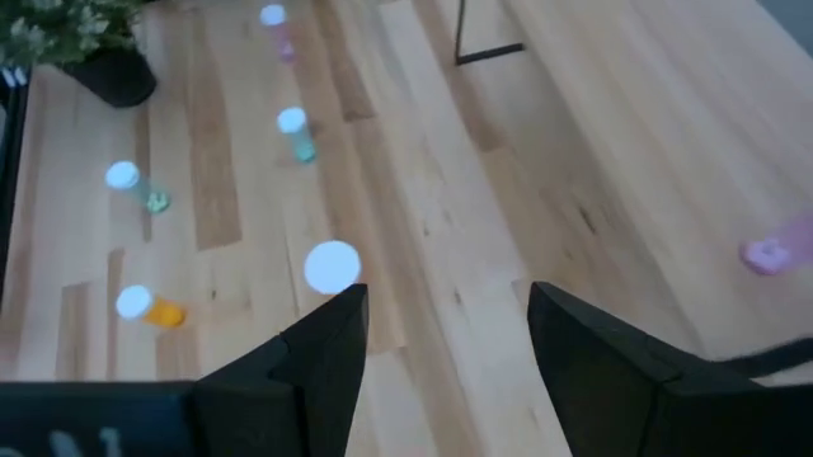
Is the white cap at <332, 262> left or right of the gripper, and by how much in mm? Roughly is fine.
left: 76
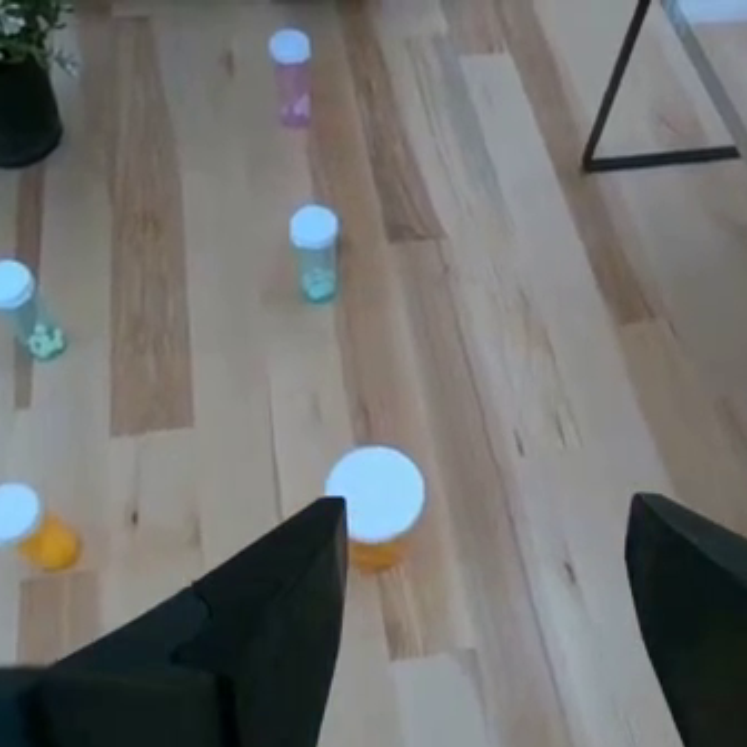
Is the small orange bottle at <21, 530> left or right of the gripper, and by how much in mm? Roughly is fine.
left: 187
